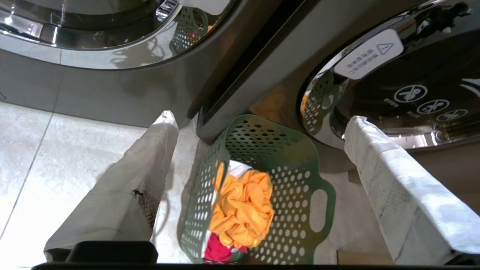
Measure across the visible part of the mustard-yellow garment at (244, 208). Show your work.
Physical span ~ 21.8 cm
Edge pixels: (234, 246), (255, 170)
Span in pixels = sqrt((255 - 234)**2 + (246 - 170)**2) = 79 px
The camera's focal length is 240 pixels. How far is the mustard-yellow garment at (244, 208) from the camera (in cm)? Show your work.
Distance = focal length * physical span / span in pixels = 240 * 21.8 / 79 = 66.2 cm
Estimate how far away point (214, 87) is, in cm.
59.7
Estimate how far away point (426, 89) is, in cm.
44.8
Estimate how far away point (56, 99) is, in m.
0.577
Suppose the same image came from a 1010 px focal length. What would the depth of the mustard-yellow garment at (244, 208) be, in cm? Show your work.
Distance = focal length * physical span / span in pixels = 1010 * 21.8 / 79 = 278.7 cm
